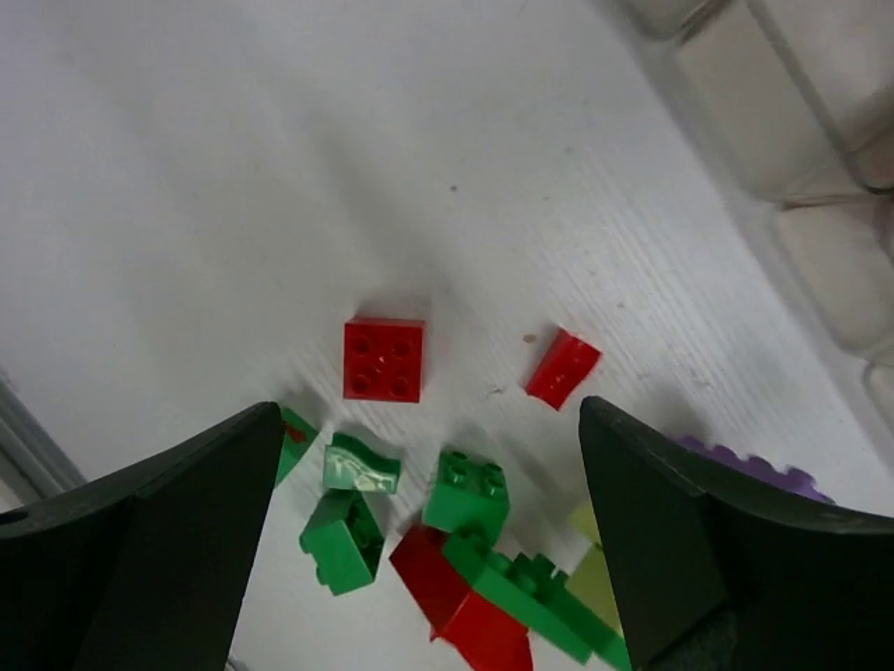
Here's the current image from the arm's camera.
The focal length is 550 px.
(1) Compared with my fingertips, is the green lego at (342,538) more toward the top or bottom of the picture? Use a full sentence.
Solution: The green lego at (342,538) is nearer the bottom of the picture than the fingertips.
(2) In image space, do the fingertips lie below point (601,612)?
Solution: No.
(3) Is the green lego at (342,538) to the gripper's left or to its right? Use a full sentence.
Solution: With the gripper as reference, the green lego at (342,538) sits to the left.
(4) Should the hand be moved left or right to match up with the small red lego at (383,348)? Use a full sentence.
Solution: In this image, the small red lego at (383,348) sits on the gripper's left.
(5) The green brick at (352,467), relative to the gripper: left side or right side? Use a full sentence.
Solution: Aligning the TCP with the green brick at (352,467) requires a shift to the left.
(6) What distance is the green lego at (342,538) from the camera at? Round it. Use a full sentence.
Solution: From the lens, the green lego at (342,538) is about 9 in away.
